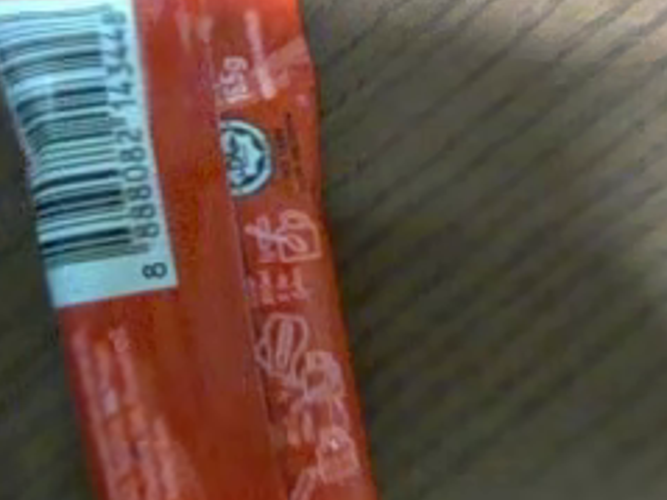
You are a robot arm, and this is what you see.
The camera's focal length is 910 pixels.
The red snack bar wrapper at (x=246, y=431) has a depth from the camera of 0.096 metres.
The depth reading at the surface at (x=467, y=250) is 0.108 metres.
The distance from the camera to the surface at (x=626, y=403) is 0.107 metres.
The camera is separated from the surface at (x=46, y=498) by 0.108 metres.
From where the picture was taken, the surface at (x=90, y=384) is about 0.096 metres away.
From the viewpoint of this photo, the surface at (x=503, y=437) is 0.107 metres away.
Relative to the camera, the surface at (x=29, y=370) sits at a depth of 0.108 metres.
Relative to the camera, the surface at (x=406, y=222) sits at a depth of 0.108 metres.
